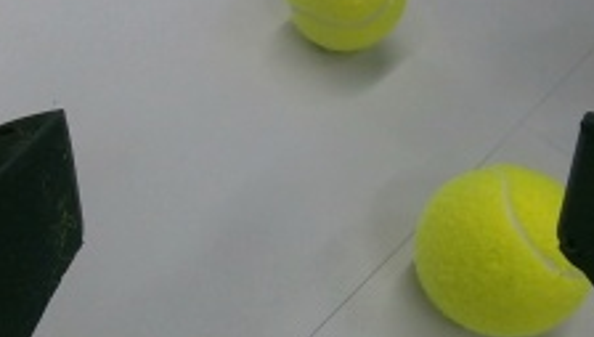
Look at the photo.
**Which is the more faraway one, the point at 245,136 or the point at 258,25?**
point at 258,25

**Along the viewing direction, how far away is the point at 446,6? Answer in centimeters. Just the number.**
38.8

**Guess how far the point at 544,104 is from the lens. Answer in centimeters. Just the number.**
34.2

**The point at 258,25 to the point at 544,104, how far? Answer in centimeters. Just the number.**
17.5

**Quick one: the point at 409,213 nearer the lens than the point at 125,25?**
Yes

**Based on this photo, what's the distance between the point at 308,110 and the point at 409,213? Answer in centimeters. Just the number.**
7.7

**Can you tell how far the point at 308,110 is from the camera? Answer in centimeters. Just the number.**
30.5

